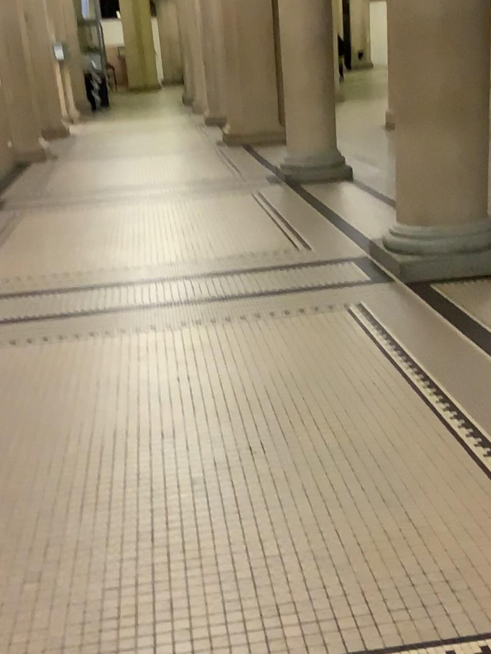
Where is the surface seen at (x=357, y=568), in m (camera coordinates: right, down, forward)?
(0.30, 0.65, 2.30)

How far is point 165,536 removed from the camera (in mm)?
2533

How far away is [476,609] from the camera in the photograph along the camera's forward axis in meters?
2.08

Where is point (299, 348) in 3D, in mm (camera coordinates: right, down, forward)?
(254, 99, 4009)

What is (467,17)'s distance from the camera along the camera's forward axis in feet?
15.4

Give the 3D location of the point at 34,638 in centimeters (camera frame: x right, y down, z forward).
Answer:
(-52, 77, 212)

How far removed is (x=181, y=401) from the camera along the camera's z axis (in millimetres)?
3507

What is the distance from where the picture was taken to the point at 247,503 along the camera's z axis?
8.78ft

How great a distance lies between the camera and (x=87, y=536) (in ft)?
8.43

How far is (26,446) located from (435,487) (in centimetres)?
151

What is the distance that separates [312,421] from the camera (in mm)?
3218

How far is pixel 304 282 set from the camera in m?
4.97

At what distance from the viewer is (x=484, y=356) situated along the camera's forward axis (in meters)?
3.69
